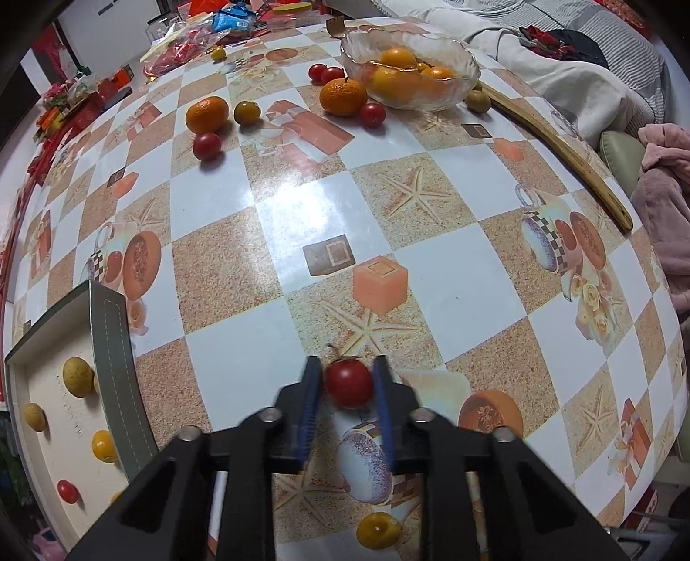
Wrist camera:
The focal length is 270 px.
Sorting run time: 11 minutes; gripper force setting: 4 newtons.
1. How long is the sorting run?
The sorting run is 11 minutes long.
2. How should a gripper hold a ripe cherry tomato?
Grip it gently with light, even pressure so the skin doesn't split.
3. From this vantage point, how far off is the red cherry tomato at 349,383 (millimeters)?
109
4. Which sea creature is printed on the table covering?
Starfish are printed on it.
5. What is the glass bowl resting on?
The checkered tablecloth
